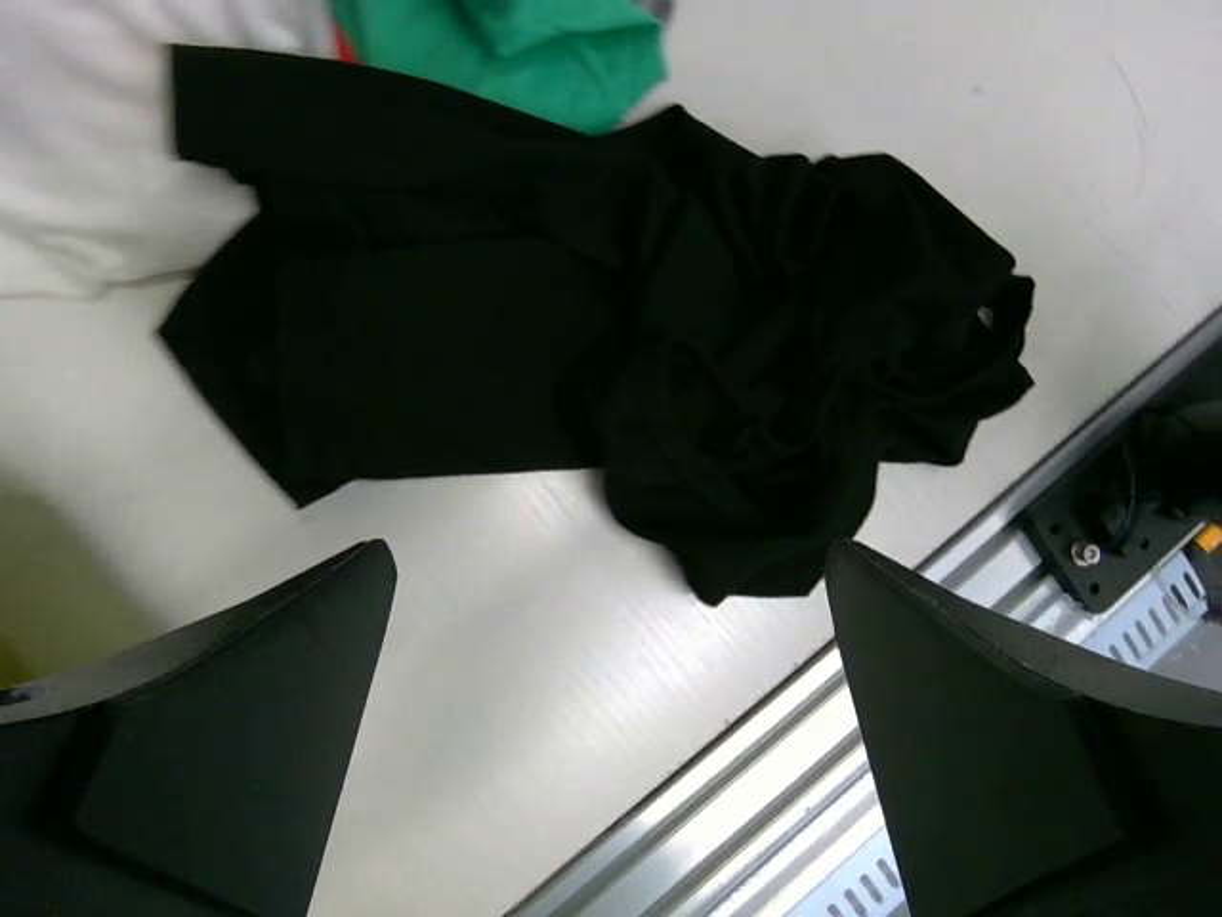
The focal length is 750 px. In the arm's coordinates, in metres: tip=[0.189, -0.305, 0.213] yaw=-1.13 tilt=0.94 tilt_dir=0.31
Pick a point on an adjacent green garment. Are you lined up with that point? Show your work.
Adjacent green garment: pixel (537, 46)
Where the gripper would land if lowered vertically: (539, 523)
Error right in the image ≈ -0.006 m
Error up in the image ≈ 0.196 m
Image right, in the arm's axes = (cos(yaw), sin(yaw)) = (cos(-1.13), sin(-1.13)) = (0.427, -0.904)
Image up, in the arm's axes = (-sin(yaw), cos(yaw)) = (0.904, 0.427)
Move = error right × image right + error up × image up = -0.006 × (0.427, -0.904) + 0.196 × (0.904, 0.427) = (0.175, 0.089) m
Goal = tip + move = (0.189, -0.305) + (0.175, 0.089) = (0.364, -0.216) m
Distance to move = √(0.175² + 0.089²) = 0.196 m
Lined up (within 0.02 m)? 0.196 ≥ 0.02, so no
